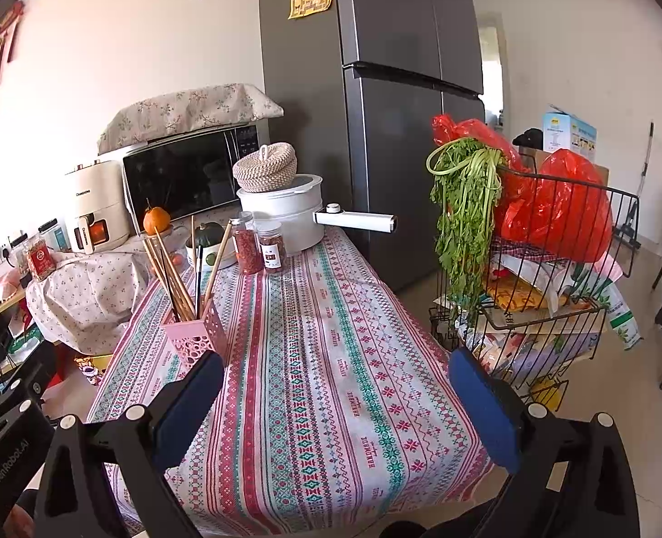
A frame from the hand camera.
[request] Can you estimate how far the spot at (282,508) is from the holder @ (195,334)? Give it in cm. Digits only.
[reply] 26.8
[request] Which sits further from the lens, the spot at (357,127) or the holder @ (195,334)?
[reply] spot at (357,127)
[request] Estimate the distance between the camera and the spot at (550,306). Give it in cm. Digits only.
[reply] 28.7
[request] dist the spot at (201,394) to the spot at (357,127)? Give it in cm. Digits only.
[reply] 78.7
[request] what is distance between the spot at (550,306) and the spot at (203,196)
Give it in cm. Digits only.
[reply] 92.5
